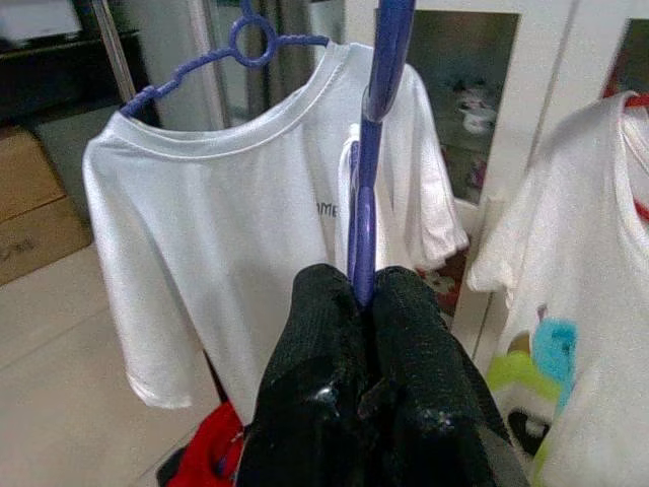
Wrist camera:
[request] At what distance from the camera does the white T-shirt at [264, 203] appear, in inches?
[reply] Estimated at 16.7 inches.
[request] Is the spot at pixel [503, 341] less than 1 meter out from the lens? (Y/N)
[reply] Y
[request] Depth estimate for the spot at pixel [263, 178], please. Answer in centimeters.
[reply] 41.1 centimeters or so.
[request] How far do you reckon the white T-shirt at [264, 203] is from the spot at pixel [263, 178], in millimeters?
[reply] approx 27 millimeters
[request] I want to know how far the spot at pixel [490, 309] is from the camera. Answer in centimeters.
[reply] About 81.5 centimeters.
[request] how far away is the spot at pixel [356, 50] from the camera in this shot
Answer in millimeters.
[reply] 373 millimeters from the camera.
